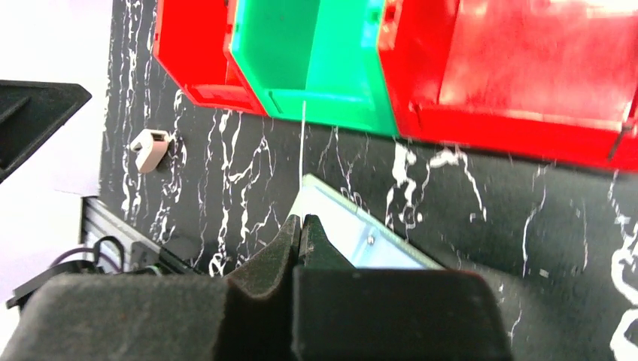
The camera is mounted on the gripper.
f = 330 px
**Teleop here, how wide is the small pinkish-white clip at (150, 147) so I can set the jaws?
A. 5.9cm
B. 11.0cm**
A

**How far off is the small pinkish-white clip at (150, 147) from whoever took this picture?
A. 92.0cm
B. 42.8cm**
B

